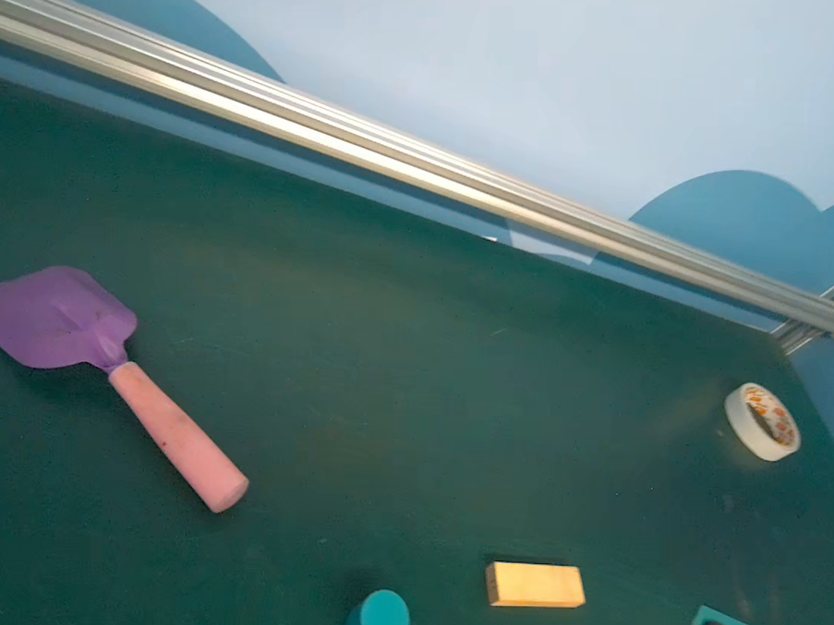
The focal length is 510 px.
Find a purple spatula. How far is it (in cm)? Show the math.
Pixel: (50, 315)
Endpoints: (7, 281), (218, 447)
Apparent size = sqrt((218 - 7)^2 + (447 - 281)^2) = 268 px
Actual size ≈ 16.7 cm
Distance = focal length * actual size / apparent size = 510 * 16.7 / 268 = 31.8 cm
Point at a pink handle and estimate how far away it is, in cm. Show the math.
Pixel: (220, 484)
Endpoints: (115, 370), (236, 501)
Apparent size = sqrt((236 - 115)^2 + (501 - 370)^2) = 178 px
Actual size ≈ 10.3 cm
Distance = focal length * actual size / apparent size = 510 * 10.3 / 178 = 29.5 cm
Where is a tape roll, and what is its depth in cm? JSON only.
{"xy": [775, 440], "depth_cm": 64.3}
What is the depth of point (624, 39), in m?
0.502
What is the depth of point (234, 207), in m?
0.447
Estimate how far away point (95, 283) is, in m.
0.343
